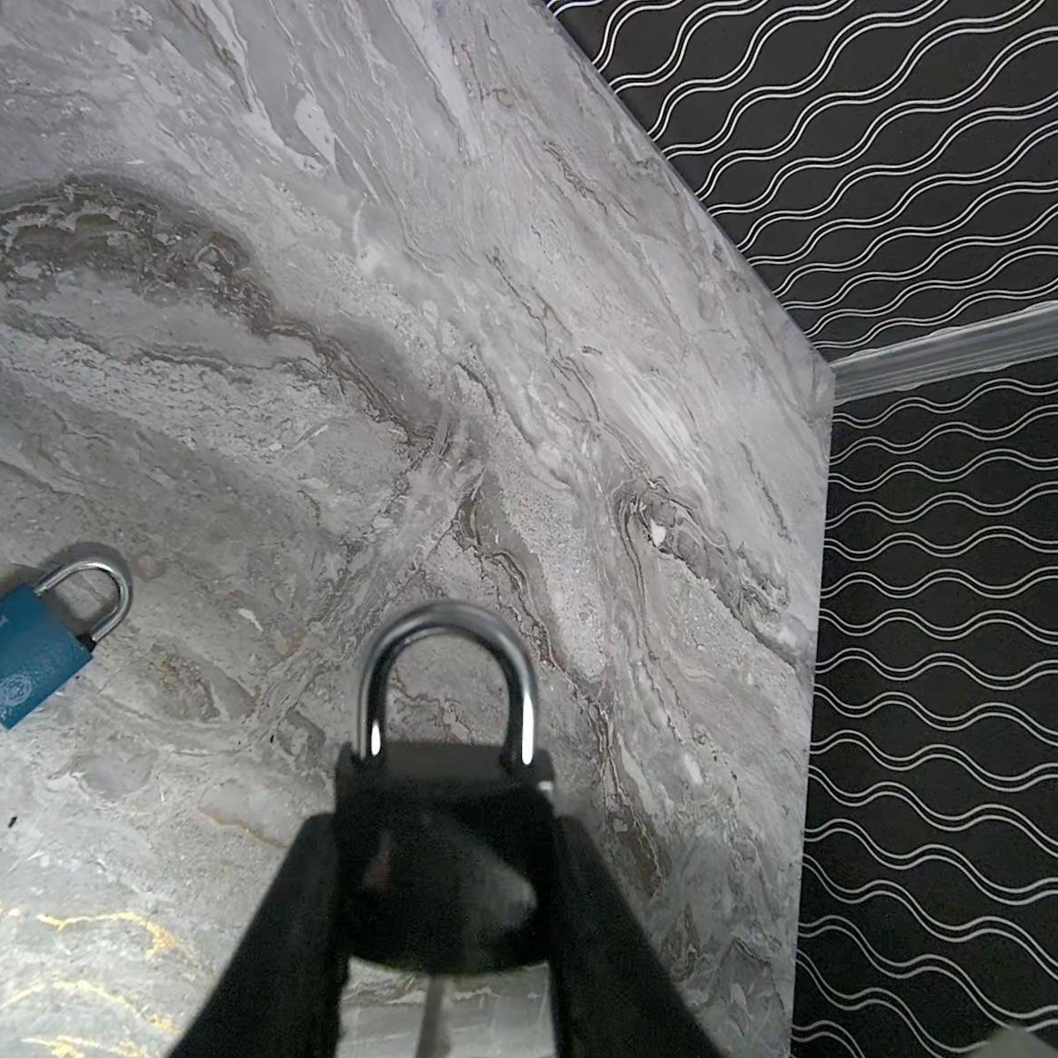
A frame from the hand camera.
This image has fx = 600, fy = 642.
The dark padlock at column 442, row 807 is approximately 3.1 centimeters in width.
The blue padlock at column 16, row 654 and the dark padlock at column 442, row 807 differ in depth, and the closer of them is the dark padlock.
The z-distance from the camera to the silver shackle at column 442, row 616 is 8.5 centimeters.
